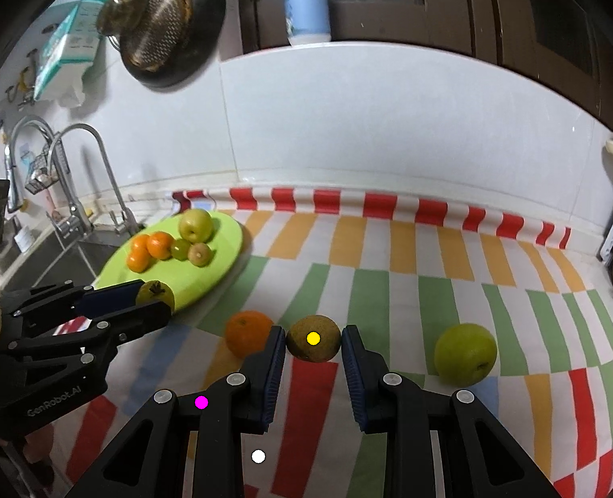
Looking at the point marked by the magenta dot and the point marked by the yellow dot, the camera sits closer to the point marked by the magenta dot.
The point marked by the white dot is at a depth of 4.7 inches.
